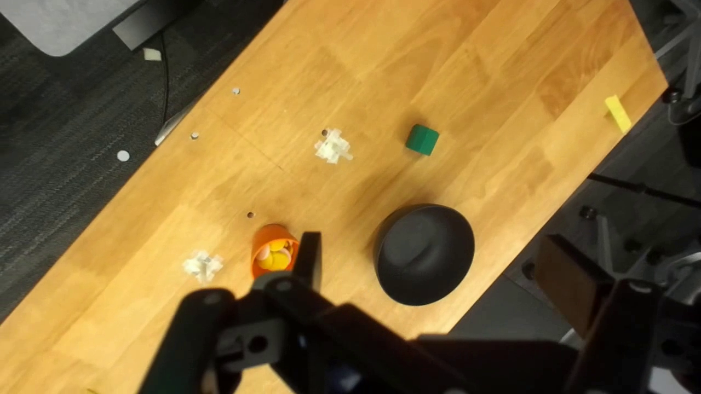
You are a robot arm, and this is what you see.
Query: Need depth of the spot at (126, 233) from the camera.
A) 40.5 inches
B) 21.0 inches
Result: B) 21.0 inches
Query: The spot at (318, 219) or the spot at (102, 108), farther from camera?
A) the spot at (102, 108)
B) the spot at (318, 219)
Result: A) the spot at (102, 108)
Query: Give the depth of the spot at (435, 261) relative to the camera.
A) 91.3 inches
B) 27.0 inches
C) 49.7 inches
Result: B) 27.0 inches
